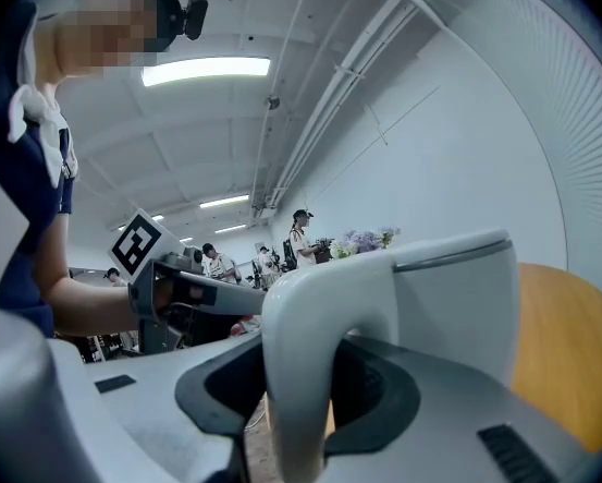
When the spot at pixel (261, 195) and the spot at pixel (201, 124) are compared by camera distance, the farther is the spot at pixel (261, 195).
